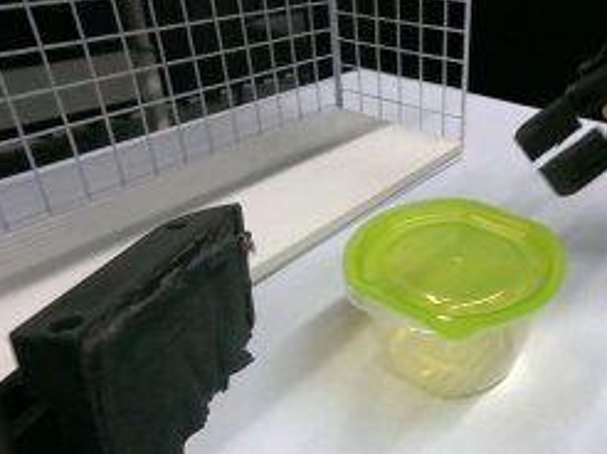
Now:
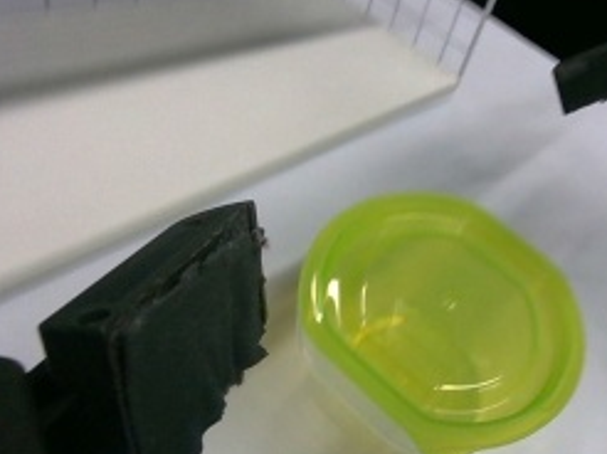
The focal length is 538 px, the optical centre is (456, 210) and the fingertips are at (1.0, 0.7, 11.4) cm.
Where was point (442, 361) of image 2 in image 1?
[456, 290]
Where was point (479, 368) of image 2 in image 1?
[487, 289]
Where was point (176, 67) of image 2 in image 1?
[245, 186]
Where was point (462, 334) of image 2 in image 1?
[470, 275]
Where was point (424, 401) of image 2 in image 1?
[444, 310]
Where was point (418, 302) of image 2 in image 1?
[433, 264]
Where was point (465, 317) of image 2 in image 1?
[470, 265]
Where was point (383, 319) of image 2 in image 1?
[409, 279]
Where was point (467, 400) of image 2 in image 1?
[481, 306]
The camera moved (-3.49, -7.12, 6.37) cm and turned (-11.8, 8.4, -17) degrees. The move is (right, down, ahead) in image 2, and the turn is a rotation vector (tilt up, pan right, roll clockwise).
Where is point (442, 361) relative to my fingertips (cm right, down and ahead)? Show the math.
Same point in image 1: (456, 290)
Lens distortion: small
Without the rotation = (456, 290) rotated by (11.8, -8.4, 17) degrees = (371, 165)
Disparity in y = 165 - 361 = -196 px
Pixels from centre = 165 - 210 = -45 px
Depth = (focal length · move down - pixels from centre · move ahead) / disparity = (538 · (-7.12) - (-45) · 6.37) / (-196) = (-3830.56 - (-286.65)) / (-196) = -3543.91 / (-196) = 18.1 cm
Right of the camera = (x - centre x) · depth / focal length = (442 - 456) · 18.1 / 538 = -0.5 cm
Down from the camera = (y - centre y) · depth / focal length = (361 - 210) · 18.1 / 538 = 5.1 cm
From the fingertips = (right, down, depth) - fingertips = (-0.5, 5.1, 18.1) - (1.0, 0.7, 11.4) = (-1.5, 4.4, 6.7) cm
Between the fingers? no
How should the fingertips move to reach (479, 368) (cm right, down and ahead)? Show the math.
Same point in image 1: (487, 289)
Lens distortion: small
Without the rotation = (487, 289) rotated by (11.8, -8.4, 17) degrees = (401, 173)
Disparity in y = 173 - 368 = -195 px
Pixels from centre = 173 - 210 = -37 px
Depth = (focal length · move down - pixels from centre · move ahead) / disparity = (538 · (-7.12) - (-37) · 6.37) / (-195) = (-3830.56 - (-235.69)) / (-195) = -3594.87 / (-195) = 18.4 cm
Right of the camera = (x - centre x) · depth / focal length = (479 - 456) · 18.4 / 538 = 0.8 cm
Down from the camera = (y - centre y) · depth / focal length = (368 - 210) · 18.4 / 538 = 5.4 cm
From the fingertips = (right, down, depth) - fingertips = (0.8, 5.4, 18.4) - (1.0, 0.7, 11.4) = (-0.2, 4.7, 7.0) cm
Between the fingers? no
